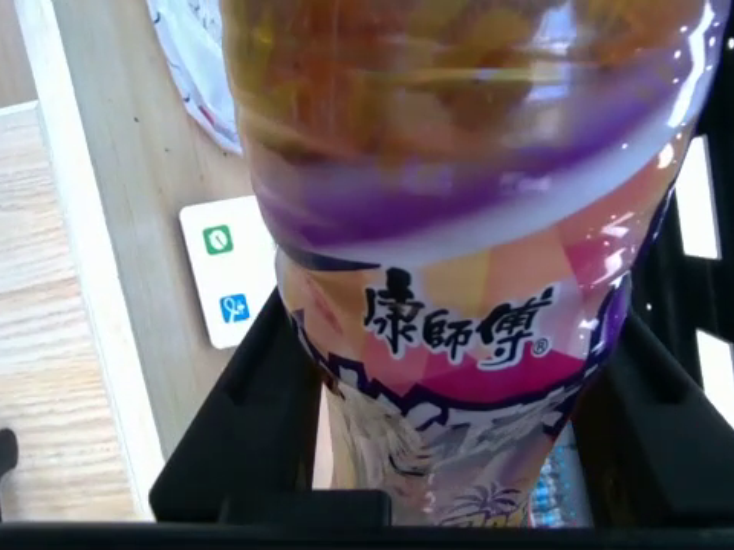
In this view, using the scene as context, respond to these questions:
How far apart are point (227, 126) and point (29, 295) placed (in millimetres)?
219

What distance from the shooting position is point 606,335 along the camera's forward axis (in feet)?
0.251

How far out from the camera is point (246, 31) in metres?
0.062

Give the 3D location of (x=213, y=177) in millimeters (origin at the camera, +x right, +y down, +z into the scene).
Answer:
(-123, -78, 418)

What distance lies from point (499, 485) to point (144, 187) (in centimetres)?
28.3

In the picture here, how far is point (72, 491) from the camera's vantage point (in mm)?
271

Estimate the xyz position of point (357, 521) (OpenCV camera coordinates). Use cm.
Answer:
(-0.1, 3.0, 6.1)

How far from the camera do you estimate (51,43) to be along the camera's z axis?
0.258 m

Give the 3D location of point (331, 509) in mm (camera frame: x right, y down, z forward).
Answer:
(-4, 29, 62)

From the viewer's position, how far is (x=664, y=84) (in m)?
0.055

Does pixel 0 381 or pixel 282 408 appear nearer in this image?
pixel 282 408

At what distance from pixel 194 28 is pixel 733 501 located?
0.404 m

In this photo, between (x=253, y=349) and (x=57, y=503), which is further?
(x=57, y=503)

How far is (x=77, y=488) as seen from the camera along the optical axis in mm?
271

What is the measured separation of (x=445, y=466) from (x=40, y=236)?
25.4cm

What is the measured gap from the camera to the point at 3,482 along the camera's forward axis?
0.274m

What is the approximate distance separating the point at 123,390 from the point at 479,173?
10.09 inches

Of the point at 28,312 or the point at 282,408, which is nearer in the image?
the point at 282,408

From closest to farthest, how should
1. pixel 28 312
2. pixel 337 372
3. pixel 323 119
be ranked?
pixel 323 119, pixel 337 372, pixel 28 312

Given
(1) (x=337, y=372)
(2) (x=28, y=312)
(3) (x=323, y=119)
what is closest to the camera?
(3) (x=323, y=119)

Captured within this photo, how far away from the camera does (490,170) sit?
57mm

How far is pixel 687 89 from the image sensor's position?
5.7cm
